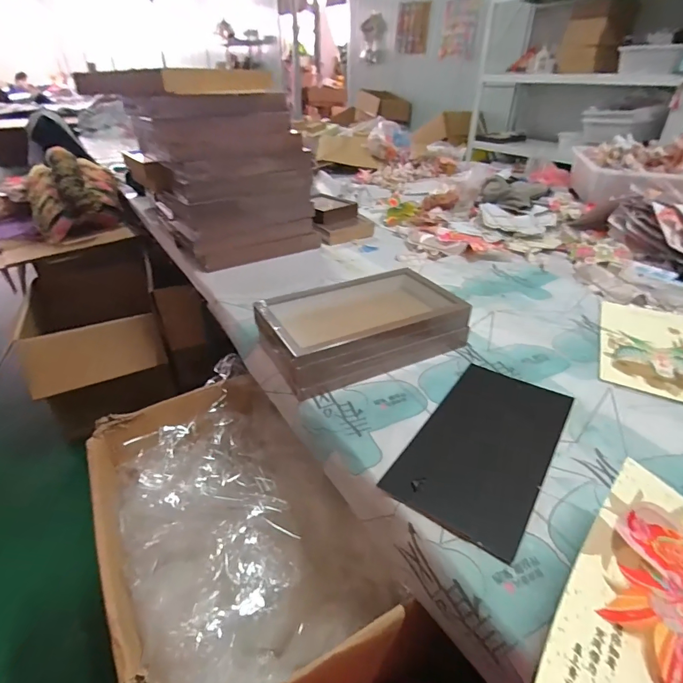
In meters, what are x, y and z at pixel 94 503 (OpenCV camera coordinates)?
(-0.361, 0.237, 0.600)

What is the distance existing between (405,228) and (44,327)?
60.05 inches

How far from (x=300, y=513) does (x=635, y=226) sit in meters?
1.175

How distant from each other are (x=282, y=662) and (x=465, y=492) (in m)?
0.403

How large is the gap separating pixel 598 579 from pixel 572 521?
0.121 meters

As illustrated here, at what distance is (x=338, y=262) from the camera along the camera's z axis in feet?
3.787

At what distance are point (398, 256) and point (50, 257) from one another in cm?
138.9

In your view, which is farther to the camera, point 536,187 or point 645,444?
point 536,187

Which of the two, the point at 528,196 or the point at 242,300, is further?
the point at 528,196

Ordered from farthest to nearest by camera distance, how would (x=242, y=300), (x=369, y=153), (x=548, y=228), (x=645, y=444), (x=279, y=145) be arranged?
(x=369, y=153), (x=548, y=228), (x=279, y=145), (x=242, y=300), (x=645, y=444)

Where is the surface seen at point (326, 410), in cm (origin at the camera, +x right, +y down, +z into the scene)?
(-2.4, 10.9, 64.6)

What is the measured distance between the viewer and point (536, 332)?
848mm

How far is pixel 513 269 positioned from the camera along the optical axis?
1124 millimetres

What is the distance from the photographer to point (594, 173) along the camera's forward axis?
4.965ft

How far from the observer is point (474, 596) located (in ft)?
1.363

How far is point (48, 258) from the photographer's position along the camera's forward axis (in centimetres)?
162.3

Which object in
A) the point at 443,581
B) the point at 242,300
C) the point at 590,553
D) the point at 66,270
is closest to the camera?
the point at 590,553

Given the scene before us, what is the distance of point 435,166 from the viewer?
2.097 meters

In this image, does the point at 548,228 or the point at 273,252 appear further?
the point at 548,228

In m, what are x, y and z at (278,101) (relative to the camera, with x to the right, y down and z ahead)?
(-0.163, -0.625, 1.068)

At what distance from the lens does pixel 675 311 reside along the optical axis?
3.033 feet

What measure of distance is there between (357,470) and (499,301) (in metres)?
0.595

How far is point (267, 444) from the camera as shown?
2.530 ft
